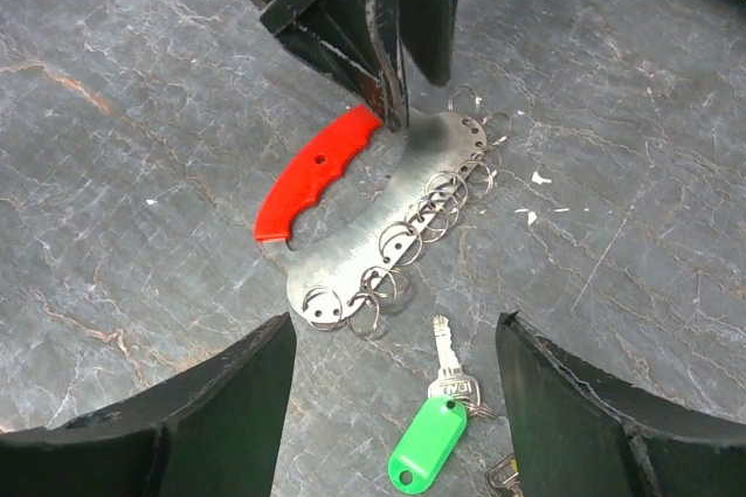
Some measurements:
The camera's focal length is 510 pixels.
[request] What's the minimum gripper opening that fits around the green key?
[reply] 22 mm
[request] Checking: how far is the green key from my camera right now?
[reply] 234 mm
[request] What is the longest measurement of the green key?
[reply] 47 mm
